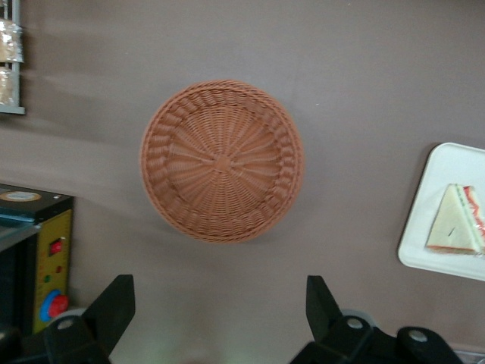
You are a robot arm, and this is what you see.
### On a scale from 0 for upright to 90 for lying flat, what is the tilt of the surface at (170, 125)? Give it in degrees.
39 degrees

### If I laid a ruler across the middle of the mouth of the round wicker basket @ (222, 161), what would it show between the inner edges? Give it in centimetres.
27 cm

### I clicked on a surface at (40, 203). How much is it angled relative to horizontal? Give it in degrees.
89 degrees

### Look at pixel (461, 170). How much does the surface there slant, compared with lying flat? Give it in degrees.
0 degrees

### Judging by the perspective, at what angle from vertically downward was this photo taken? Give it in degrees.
11 degrees

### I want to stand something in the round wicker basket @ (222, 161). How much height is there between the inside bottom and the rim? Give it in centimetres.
4 cm

